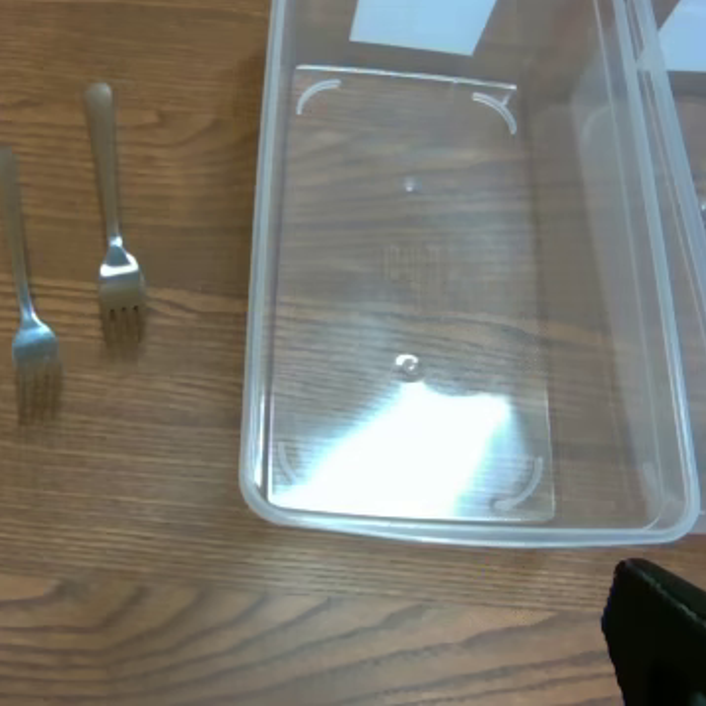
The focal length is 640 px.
Which way — right or left — should the gripper move to line up with the pale fork seen at (x=123, y=284)? Answer: Left
Say left or right: where is the metal fork seen at (x=34, y=348) relative to the gripper in the picture? Answer: Left
If the robot picked up the metal handle seen at (x=101, y=107) and carried it over to the metal fork seen at (x=34, y=348), would it move up or down in the image? Answer: Down
Which side of the gripper jaws is the metal handle seen at (x=101, y=107) on in the image, right or left? Answer: Left
The pale fork seen at (x=123, y=284) is the goal: which vertical direction on screen gets the metal handle seen at (x=101, y=107) there? Answer: Down
